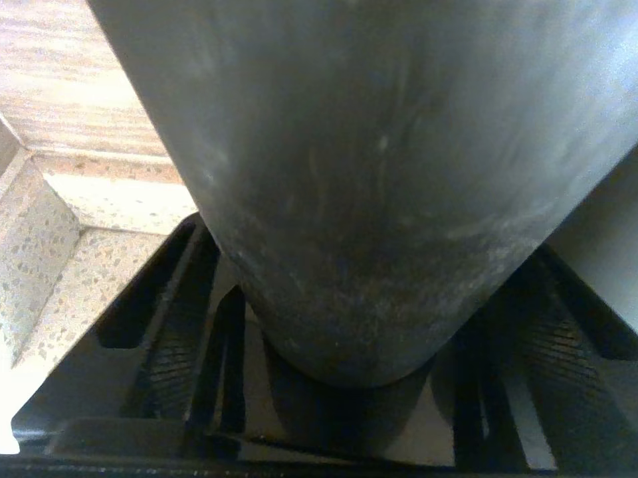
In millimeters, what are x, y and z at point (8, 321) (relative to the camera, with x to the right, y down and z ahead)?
(-134, 36, 185)

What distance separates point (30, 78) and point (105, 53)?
37 mm

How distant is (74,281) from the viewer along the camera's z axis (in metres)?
0.213

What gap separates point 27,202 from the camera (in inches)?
7.55

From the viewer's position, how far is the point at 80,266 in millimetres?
217

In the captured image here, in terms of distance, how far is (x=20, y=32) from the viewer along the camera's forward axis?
6.01 inches

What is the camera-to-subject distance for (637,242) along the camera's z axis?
0.284ft

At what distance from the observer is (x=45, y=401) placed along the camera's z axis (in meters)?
0.053

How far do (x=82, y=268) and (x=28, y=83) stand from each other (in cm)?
8.9

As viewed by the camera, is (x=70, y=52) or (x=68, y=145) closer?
(x=70, y=52)

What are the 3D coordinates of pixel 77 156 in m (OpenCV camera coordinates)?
(-0.112, -0.039, 0.200)

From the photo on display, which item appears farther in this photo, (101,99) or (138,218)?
(138,218)

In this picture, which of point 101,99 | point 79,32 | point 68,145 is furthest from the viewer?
point 68,145

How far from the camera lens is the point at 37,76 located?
0.167m

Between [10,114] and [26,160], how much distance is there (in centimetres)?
2.2

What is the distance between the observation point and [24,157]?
0.653 ft

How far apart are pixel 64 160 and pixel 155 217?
48 mm

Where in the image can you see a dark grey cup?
(353,198)
